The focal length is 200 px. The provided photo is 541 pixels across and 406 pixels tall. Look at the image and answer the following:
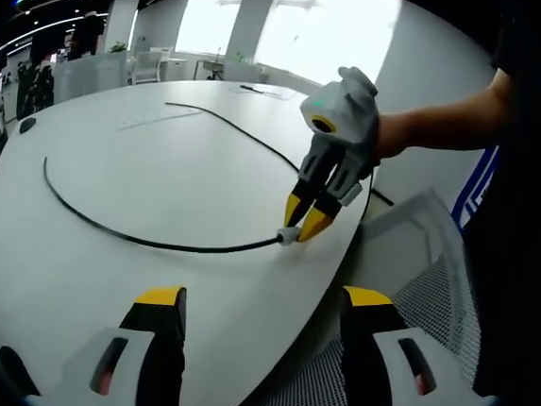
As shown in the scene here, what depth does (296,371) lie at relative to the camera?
15.7 centimetres

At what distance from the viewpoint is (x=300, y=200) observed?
0.829 feet

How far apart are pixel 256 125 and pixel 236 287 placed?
56.0cm

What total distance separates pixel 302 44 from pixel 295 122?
91.68 inches

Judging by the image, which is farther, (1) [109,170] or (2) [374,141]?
(1) [109,170]

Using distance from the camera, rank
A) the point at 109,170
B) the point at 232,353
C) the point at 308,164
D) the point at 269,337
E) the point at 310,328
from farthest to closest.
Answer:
1. the point at 109,170
2. the point at 308,164
3. the point at 310,328
4. the point at 269,337
5. the point at 232,353

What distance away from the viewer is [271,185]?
39.4 centimetres

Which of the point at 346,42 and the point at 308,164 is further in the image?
the point at 346,42

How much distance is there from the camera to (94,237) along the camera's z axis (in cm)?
18.6

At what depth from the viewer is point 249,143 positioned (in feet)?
1.670

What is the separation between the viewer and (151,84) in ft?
2.701

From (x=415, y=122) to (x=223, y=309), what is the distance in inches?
13.52

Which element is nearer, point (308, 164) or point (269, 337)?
point (269, 337)

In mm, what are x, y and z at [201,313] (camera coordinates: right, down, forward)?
(-71, 117, 179)

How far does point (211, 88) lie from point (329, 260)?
3.565 feet

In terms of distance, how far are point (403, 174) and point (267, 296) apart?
2.538 metres

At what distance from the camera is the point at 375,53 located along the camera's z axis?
5.559ft

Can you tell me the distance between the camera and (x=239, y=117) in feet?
2.169

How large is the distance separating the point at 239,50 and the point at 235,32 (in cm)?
40.6

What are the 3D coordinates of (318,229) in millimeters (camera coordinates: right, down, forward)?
(58, 32, 234)

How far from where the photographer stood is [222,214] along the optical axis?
29.6 cm

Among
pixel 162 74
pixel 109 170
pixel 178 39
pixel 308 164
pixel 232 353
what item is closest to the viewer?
pixel 232 353

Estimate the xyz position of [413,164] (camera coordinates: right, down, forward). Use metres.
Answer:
(1.741, -0.457, 1.957)
